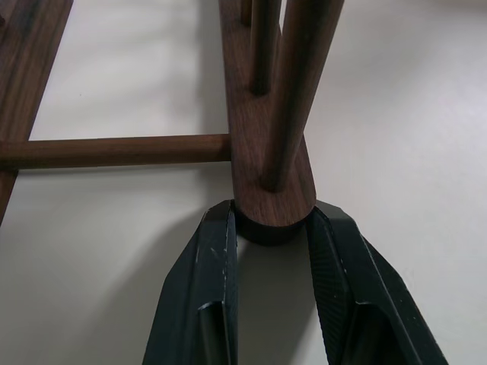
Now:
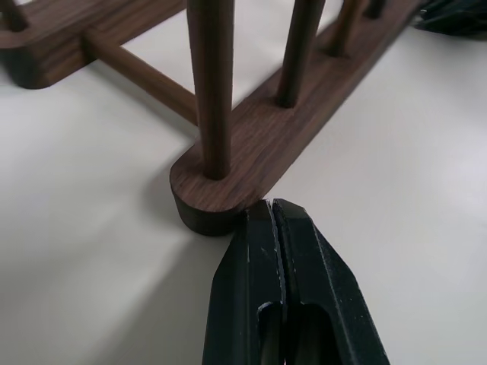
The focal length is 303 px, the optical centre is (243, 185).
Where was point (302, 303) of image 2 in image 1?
on the gripper
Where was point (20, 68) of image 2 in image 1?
out of view
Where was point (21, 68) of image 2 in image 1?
out of view
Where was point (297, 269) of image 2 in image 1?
on the gripper
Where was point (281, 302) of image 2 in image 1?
on the gripper
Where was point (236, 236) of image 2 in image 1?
on the gripper
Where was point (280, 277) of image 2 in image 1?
on the gripper
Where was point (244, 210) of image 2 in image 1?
on the gripper
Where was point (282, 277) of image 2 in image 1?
on the gripper
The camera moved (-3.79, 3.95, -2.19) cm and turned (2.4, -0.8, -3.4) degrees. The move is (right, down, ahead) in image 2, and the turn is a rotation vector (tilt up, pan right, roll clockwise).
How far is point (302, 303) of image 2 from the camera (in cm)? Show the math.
Match in image 1: it moves with the camera, so can't triangulate
Estimated depth ≈ 5.7 cm
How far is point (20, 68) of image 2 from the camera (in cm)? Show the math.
Match in image 1: out of view, so can't triangulate
Estimated depth ≈ 12.8 cm
